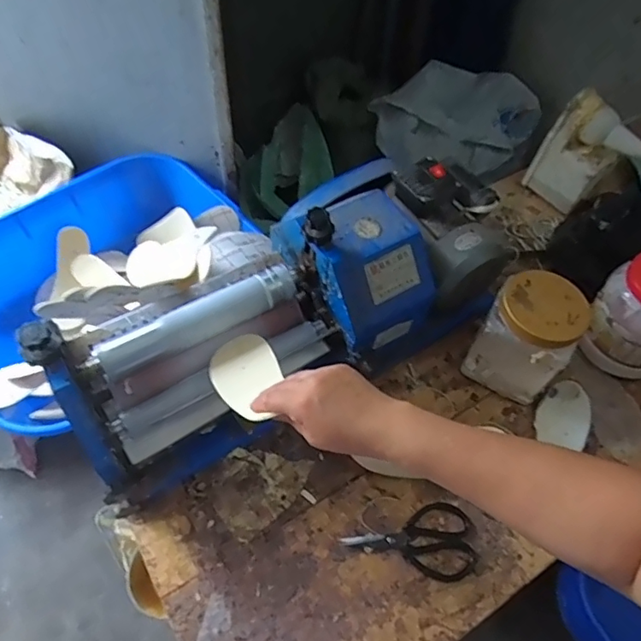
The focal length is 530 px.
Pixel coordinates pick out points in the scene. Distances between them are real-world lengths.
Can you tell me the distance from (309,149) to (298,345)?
1.179 metres

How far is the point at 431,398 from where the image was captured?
2.732 ft

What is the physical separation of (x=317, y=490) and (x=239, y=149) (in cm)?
131.6

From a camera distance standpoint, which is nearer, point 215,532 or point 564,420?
point 215,532

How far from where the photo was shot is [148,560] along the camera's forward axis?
688 millimetres

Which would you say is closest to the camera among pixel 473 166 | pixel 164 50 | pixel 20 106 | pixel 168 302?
pixel 168 302

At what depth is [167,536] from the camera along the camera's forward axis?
0.704 meters

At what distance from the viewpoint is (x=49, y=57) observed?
1142 millimetres

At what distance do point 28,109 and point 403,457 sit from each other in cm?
129.3

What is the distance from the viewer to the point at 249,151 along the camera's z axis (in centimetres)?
177.3

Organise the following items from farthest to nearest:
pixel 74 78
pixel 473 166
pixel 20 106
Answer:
pixel 473 166 > pixel 20 106 > pixel 74 78

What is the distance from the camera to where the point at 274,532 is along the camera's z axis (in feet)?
2.336

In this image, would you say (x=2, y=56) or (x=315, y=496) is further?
(x=2, y=56)

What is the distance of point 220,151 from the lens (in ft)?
3.803

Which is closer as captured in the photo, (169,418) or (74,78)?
(169,418)

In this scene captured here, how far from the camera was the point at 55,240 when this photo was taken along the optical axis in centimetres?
117.5

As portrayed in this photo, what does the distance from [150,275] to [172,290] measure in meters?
0.232

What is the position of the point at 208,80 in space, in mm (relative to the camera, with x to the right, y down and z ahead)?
(-216, -463, 1025)

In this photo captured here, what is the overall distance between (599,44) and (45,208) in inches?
54.63

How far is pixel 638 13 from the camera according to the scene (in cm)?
115.5

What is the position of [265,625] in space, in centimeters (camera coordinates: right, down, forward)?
(-6.7, 37.3, 64.9)

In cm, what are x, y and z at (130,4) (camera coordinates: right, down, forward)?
(-34.9, -58.0, 97.3)

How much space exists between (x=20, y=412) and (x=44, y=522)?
0.625m
